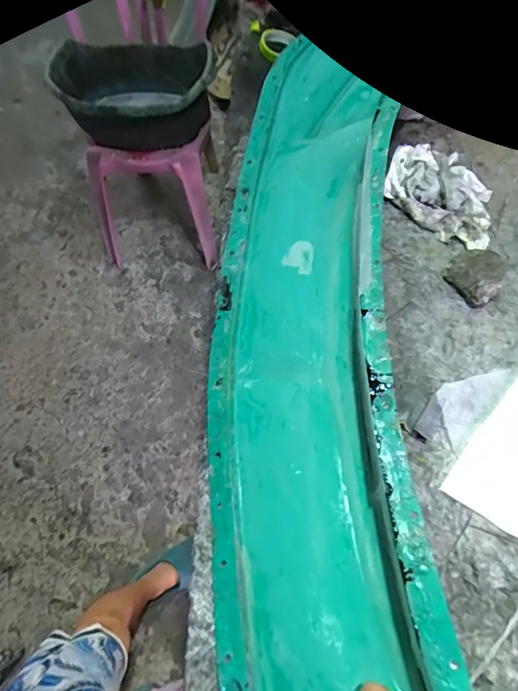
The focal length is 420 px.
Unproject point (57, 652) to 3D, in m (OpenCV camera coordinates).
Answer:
(-0.292, 0.443, 0.607)

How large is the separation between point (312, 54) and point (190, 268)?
95.0 cm

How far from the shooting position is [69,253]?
1.699 m

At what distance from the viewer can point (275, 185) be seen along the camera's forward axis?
74.0 centimetres

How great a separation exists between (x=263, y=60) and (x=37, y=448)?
129.1 centimetres

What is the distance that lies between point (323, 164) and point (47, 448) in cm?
120.9

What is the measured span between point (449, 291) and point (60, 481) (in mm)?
1244

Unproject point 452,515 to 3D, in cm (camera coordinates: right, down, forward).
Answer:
(25.9, 22.6, 56.1)

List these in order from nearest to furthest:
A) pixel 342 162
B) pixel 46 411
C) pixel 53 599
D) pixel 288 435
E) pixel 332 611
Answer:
pixel 332 611
pixel 288 435
pixel 342 162
pixel 53 599
pixel 46 411

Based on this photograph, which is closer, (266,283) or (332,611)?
(332,611)

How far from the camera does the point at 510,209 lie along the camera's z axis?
816 millimetres

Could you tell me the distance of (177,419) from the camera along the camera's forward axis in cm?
142.2

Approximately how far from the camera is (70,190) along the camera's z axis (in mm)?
1829

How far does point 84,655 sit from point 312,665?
37.1 centimetres

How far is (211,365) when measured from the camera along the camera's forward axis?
0.617 metres

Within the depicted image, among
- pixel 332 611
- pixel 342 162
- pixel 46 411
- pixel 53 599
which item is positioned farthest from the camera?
pixel 46 411

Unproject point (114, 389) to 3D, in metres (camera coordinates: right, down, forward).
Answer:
(-0.504, 0.154, 1.463)

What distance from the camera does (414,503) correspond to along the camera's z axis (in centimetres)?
45.7

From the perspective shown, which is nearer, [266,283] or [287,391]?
[287,391]

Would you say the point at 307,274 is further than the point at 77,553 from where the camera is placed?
No

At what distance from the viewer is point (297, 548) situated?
20.16 inches

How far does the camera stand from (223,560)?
51.2cm

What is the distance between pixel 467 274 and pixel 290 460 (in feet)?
1.426
